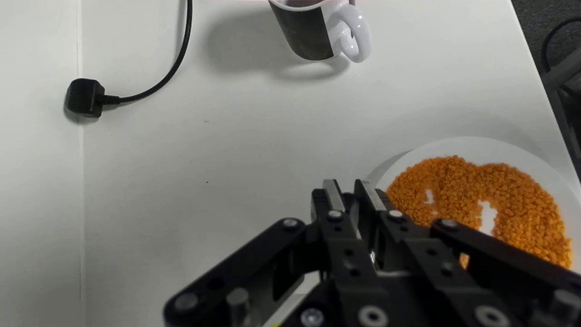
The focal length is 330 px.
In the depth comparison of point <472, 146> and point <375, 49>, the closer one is point <472, 146>.
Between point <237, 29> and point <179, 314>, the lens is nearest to point <179, 314>.
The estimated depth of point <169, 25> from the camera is 0.467 m.
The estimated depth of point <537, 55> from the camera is 1.153 m.
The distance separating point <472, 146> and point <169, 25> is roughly 0.420 m.
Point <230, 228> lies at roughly 0.382 m from the camera.
